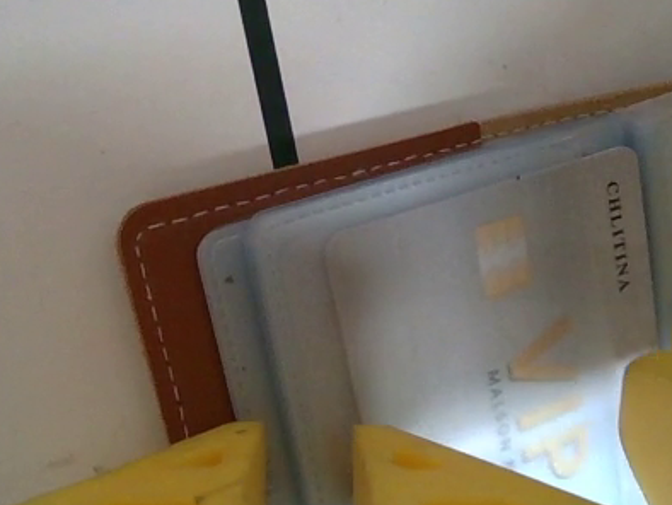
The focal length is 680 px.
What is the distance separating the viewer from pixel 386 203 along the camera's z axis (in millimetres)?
92

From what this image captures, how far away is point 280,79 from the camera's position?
0.095 m

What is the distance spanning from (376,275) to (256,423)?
0.025m

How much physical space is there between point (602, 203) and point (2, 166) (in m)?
0.087

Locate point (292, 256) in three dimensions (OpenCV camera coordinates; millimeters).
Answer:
(-6, 0, 88)

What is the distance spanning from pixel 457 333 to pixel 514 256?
0.014 metres

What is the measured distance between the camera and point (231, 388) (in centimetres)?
9.2

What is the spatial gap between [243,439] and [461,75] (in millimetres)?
64

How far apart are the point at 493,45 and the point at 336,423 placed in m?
0.063

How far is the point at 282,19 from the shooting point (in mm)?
94

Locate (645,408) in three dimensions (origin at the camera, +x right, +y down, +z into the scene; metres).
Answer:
(0.040, 0.020, 0.091)

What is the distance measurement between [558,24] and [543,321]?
49 millimetres

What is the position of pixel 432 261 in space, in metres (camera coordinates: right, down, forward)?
(0.013, 0.001, 0.095)

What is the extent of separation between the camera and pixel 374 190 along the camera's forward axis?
0.092m

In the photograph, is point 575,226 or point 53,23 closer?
point 53,23

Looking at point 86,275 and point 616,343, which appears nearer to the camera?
point 86,275

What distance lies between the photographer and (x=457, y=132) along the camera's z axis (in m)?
0.107

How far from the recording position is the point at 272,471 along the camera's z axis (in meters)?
0.093

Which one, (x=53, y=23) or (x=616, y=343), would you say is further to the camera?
(x=616, y=343)

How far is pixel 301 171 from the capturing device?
9.8 centimetres

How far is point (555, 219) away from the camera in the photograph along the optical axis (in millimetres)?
103
